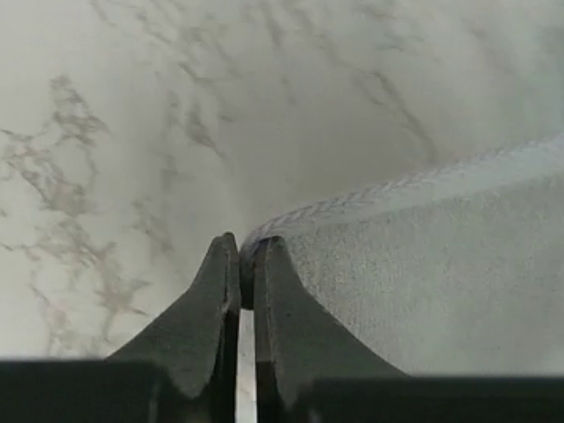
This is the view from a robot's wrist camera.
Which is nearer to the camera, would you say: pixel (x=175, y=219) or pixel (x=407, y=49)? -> Pixel (x=175, y=219)
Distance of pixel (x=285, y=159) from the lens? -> Approximately 0.439 meters
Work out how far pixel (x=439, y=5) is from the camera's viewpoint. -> Approximately 0.491 meters
